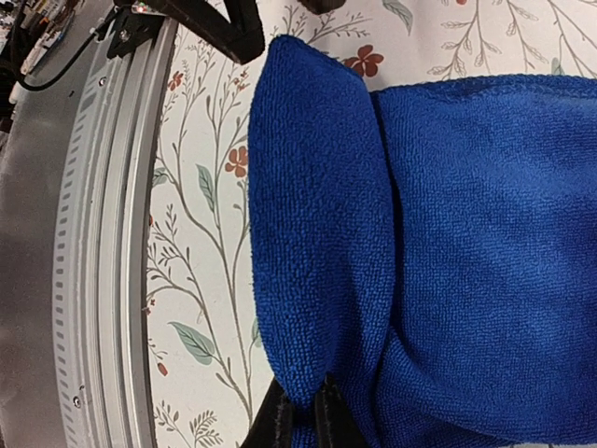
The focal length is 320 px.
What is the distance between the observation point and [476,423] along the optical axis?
7.9cm

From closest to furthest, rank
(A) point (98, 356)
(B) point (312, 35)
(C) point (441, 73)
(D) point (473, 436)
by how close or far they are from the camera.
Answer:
(D) point (473, 436) → (C) point (441, 73) → (B) point (312, 35) → (A) point (98, 356)

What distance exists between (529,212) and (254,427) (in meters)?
0.101

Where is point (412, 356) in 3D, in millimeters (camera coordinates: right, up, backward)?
(38, -45, -96)

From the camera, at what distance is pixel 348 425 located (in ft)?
0.205

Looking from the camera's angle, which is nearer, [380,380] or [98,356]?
[380,380]

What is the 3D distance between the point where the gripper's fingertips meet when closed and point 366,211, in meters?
0.058

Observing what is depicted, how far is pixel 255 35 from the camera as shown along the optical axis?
0.365 feet

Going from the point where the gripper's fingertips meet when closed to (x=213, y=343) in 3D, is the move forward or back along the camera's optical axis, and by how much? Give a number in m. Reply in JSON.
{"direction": "forward", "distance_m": 0.048}

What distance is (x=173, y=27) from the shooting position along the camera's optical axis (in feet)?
0.691

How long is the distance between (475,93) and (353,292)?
8.7 cm

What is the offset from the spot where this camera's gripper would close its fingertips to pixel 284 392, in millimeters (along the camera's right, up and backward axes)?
(-6, 7, 16)

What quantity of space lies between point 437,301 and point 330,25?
0.141 meters

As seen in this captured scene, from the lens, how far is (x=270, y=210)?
0.273ft

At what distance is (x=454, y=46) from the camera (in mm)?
116

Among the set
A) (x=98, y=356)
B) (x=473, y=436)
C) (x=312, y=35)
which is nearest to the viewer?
(x=473, y=436)

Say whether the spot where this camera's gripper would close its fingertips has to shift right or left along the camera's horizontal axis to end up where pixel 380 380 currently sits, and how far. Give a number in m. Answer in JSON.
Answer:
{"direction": "right", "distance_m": 0.025}

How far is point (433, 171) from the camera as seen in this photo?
0.101 metres

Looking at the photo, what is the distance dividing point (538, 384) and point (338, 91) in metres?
0.121

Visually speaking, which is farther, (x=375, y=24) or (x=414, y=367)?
(x=375, y=24)

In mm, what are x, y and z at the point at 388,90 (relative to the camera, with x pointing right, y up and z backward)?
(36, 53, -118)

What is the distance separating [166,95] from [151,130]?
0.085 ft

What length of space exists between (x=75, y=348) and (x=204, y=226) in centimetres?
16.6

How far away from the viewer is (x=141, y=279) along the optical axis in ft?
0.560

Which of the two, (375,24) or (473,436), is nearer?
(473,436)

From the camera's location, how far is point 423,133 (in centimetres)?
10.6

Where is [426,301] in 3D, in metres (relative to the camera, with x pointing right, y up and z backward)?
(0.042, -0.026, -0.098)
